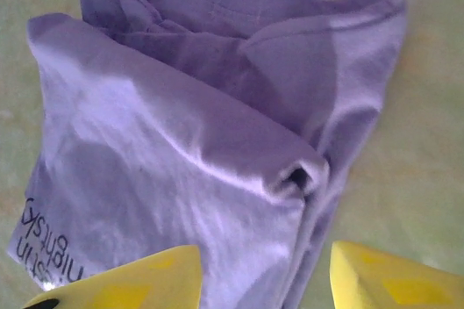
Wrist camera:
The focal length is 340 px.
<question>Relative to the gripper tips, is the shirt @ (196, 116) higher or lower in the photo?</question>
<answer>higher</answer>
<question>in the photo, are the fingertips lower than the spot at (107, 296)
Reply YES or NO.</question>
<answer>NO</answer>
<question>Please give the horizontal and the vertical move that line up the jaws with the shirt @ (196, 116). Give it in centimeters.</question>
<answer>2.8 cm to the left; 1.7 cm up</answer>
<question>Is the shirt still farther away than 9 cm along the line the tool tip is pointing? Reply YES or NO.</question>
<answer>NO</answer>
